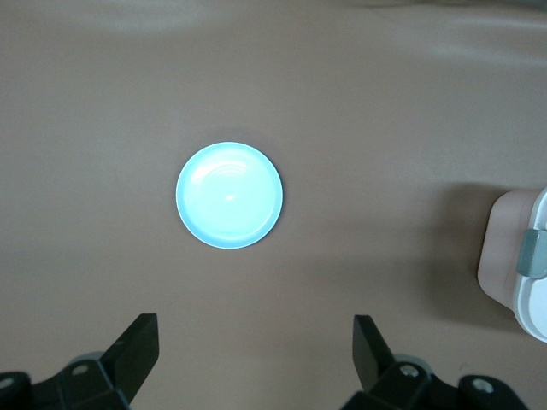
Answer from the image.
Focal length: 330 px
Prompt: Looking at the picture, what's the actual width of the blue plate? No need to be exact.
Response: I'd say 7 inches.

